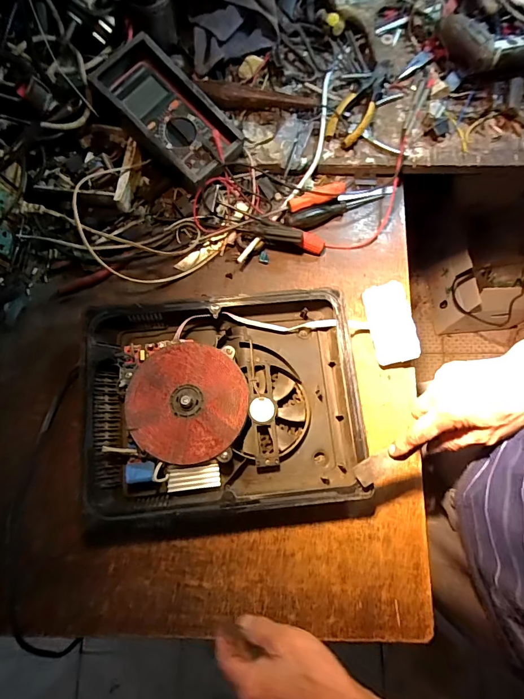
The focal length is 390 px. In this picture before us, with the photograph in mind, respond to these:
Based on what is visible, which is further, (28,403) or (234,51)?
(234,51)

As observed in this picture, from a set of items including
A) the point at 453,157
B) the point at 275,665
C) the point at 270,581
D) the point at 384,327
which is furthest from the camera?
the point at 453,157

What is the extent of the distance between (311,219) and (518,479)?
407mm

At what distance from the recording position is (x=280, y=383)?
20.00 inches

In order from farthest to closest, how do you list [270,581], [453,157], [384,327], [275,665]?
[453,157]
[384,327]
[270,581]
[275,665]

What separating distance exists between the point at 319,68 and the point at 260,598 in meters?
0.758

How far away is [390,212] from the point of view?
1.946ft

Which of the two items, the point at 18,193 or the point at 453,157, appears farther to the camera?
the point at 453,157

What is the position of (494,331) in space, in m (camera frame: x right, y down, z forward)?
(0.778, -0.061, 1.293)

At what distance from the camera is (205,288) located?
21.83 inches

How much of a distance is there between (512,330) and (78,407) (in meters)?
1.335

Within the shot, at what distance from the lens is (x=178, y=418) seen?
1.542ft

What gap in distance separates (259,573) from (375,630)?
150 millimetres

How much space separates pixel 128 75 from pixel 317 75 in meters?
0.287

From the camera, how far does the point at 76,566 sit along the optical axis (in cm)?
45.8

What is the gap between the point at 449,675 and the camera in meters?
1.245

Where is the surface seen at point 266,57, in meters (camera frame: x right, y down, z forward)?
(0.007, -0.461, 0.609)

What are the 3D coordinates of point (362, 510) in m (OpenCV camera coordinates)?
(0.128, 0.204, 0.491)

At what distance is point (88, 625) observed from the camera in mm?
443

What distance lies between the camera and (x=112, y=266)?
53.6cm

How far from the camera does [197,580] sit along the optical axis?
0.465 meters

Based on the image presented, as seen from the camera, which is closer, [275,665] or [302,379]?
[275,665]

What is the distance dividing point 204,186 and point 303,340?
9.98 inches
